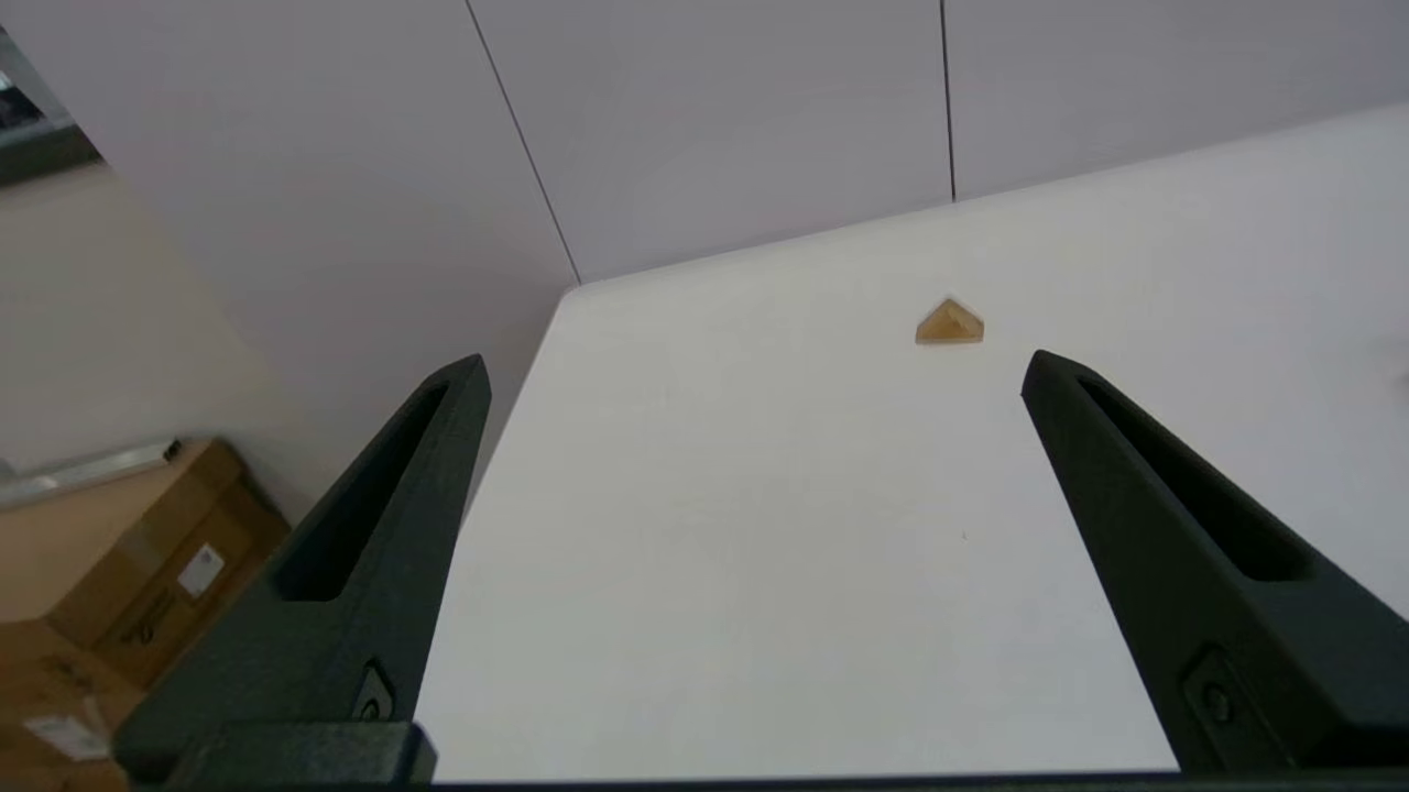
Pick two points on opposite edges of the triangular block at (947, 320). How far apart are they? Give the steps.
True span ≈ 4.1 cm
Edges: (922, 322), (980, 319)
Span in the image = √((980 - 922)² + (322 - 319)²) = 58 px
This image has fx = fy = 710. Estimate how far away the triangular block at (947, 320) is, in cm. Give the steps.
Depth = focal length · true span / span in the image = 710 · 4.1 / 58 = 50.2 cm
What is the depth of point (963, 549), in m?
0.37
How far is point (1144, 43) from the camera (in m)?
0.62
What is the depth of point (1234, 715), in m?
0.07
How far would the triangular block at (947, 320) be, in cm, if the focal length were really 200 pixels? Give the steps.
Depth = focal length · true span / span in the image = 200 · 4.1 / 58 = 14.1 cm
